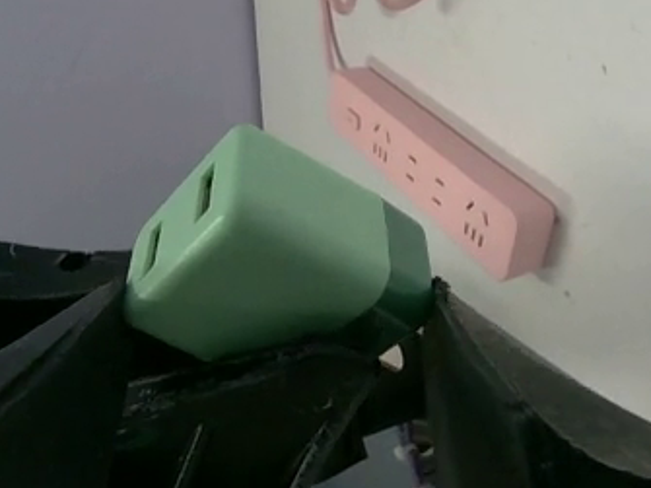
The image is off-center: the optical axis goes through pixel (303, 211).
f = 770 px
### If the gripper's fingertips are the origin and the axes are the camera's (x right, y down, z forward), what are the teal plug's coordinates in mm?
(0, -12, -24)

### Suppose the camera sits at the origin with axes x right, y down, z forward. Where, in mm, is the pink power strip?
(99, 2, 390)

